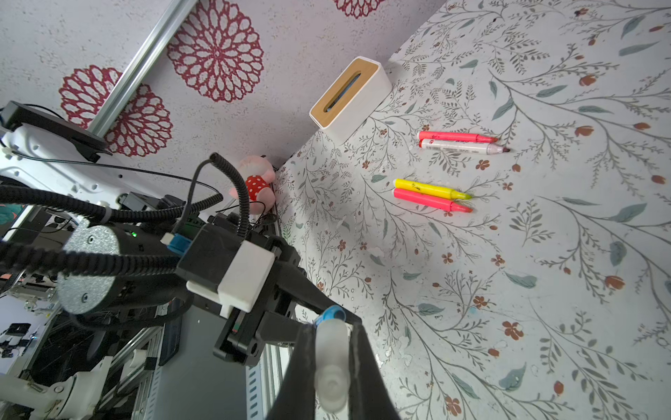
Q: Now find how far point [520, 369] is from point [157, 14]. Answer in inches. Just the number.
A: 30.9
Q: Any idea how far point [459, 321] is from point [479, 232] in inches? Just the number.
A: 4.2
Q: What depth does the camera see point [157, 14] at in inches? Just the number.
A: 18.8
Q: Which is closest to the camera between point [520, 369] and point [293, 184]?
A: point [520, 369]
